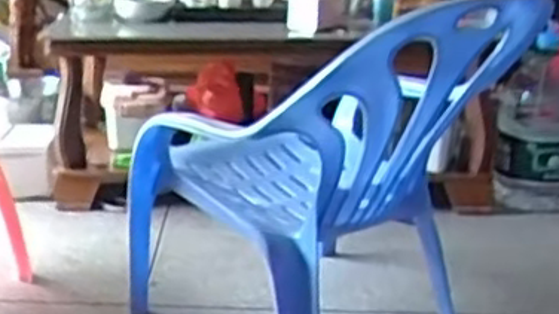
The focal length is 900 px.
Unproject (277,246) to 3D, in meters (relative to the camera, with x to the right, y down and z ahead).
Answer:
(-0.005, 0.160, 1.618)

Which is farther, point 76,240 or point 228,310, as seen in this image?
point 76,240

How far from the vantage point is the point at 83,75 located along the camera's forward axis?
8.050ft

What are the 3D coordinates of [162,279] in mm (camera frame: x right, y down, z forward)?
(-285, 299, 2179)

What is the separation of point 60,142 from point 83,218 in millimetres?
220

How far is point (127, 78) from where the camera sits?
8.333ft

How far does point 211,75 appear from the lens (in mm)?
2636

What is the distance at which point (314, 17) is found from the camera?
7.828 ft

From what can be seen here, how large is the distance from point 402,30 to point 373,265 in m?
0.992

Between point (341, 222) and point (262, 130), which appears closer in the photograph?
point (262, 130)

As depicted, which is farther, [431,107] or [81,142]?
[81,142]

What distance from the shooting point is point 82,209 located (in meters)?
2.446

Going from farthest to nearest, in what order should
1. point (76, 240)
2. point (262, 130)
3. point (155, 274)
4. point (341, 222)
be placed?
point (76, 240) > point (155, 274) > point (341, 222) > point (262, 130)

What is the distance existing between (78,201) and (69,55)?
15.84 inches

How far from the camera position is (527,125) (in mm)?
2639

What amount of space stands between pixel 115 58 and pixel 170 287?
70.1 cm

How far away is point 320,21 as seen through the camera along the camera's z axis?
239.3 centimetres

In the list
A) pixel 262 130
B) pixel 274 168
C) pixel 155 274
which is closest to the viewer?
pixel 262 130

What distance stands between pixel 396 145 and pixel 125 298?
75.5 centimetres

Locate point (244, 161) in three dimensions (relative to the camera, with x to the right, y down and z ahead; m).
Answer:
(-0.075, 0.009, 1.918)

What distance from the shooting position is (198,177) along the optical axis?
178.1cm

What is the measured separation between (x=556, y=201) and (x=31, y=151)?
1.501m

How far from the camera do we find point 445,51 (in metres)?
1.453
